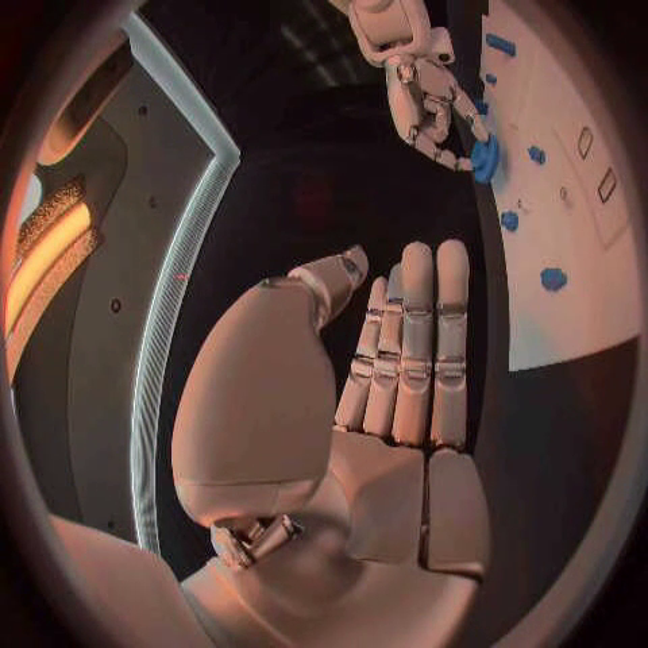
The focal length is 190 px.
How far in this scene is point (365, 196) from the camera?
31.13 inches

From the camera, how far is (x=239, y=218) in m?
1.13

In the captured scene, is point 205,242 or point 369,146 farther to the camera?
point 205,242

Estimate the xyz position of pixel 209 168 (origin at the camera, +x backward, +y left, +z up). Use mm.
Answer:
(-1275, 1099, 1160)

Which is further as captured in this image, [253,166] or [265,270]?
[253,166]

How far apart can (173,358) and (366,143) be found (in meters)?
1.70

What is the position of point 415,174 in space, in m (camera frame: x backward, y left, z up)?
(-0.696, -0.410, 0.555)

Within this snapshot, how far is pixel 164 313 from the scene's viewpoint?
3.263ft

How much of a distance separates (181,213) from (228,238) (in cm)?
54.1

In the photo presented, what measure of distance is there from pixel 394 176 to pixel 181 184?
161.1 centimetres

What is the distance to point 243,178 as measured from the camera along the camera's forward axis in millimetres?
1277

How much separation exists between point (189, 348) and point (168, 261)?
0.57 m

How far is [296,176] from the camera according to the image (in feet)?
3.33

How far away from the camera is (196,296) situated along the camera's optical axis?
43.55 inches

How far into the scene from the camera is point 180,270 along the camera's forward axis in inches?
43.48

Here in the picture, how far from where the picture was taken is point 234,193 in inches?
50.03
